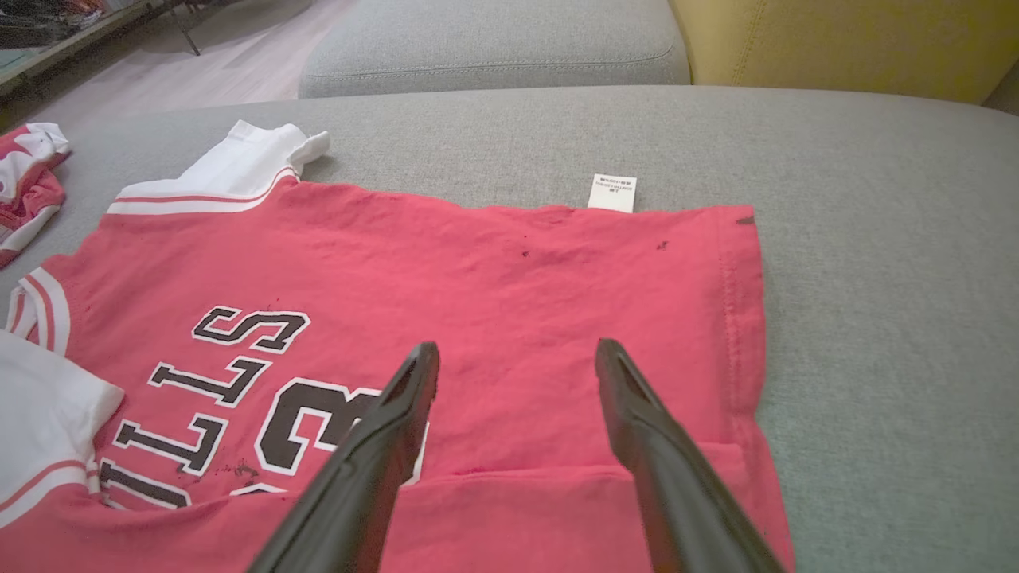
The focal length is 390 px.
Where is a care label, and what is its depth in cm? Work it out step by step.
Location: (612, 192)
Opposite edges: (591, 190), (634, 195)
Size in the image = √((634 - 591)² + (195 - 190)²) = 43 px
Physical size ≈ 2.6 cm
Depth = focal length × physical size / size in the image = 390 × 2.6 / 43 = 23.6 cm
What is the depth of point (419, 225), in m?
0.222
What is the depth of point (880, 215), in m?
0.217
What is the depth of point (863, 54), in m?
0.383
